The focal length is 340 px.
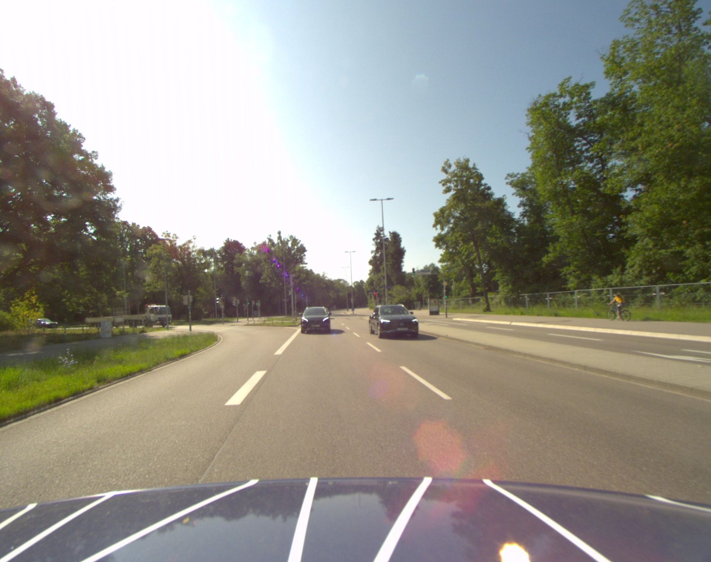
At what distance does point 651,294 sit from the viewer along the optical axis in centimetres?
2755

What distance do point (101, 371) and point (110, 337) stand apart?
1489cm

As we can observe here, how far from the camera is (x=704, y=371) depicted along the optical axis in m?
8.47

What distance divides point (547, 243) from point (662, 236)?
14.0 meters

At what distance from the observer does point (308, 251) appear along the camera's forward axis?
71371mm

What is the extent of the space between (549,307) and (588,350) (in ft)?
88.3

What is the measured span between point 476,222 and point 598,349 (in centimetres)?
3370

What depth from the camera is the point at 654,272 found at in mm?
28279

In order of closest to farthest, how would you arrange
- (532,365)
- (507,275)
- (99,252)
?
(532,365) → (99,252) → (507,275)

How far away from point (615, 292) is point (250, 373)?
31.6 metres

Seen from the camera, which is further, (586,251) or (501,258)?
(501,258)

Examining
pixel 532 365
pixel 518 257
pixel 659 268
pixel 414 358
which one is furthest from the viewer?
pixel 518 257

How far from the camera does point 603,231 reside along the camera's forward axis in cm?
3465

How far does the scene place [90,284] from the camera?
2824 cm

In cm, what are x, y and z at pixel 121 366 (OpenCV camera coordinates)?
(-707, 256, 914)

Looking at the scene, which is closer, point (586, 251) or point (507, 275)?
point (586, 251)

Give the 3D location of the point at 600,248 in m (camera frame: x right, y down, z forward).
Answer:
(21.22, -2.64, 33.21)

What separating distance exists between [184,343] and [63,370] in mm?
7121

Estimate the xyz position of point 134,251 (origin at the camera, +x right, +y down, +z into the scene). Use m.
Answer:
(-44.53, -5.82, 62.89)

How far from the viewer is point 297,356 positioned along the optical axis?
11218 mm

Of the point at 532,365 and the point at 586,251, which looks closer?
the point at 532,365

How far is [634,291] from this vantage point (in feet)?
96.0

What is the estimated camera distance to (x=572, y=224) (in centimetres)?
3525
